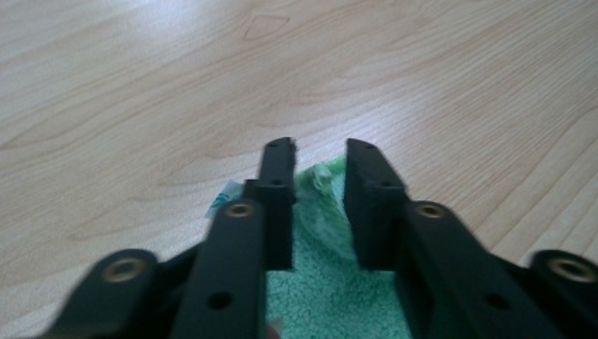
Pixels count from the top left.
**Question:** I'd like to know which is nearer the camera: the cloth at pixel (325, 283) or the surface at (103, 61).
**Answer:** cloth at pixel (325, 283)

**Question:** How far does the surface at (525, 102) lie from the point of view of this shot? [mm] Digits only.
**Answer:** 171

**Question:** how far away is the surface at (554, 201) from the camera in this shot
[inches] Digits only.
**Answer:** 6

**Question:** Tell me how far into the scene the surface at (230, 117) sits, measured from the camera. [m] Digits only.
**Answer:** 0.15

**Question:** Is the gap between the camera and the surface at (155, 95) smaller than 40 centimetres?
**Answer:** Yes

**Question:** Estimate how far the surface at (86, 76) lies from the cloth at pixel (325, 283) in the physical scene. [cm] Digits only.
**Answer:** 15

